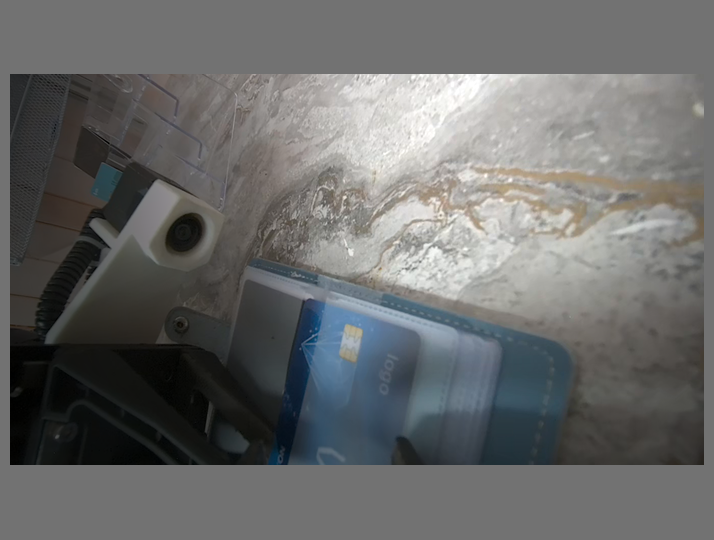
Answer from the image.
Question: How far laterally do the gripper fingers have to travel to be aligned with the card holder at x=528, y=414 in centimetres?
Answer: 4.8 cm right

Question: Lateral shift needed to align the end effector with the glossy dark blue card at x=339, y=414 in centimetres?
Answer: 0.5 cm right

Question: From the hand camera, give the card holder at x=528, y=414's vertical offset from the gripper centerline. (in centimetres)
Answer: 2.2 cm up

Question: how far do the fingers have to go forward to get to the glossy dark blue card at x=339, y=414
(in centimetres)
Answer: 1.9 cm

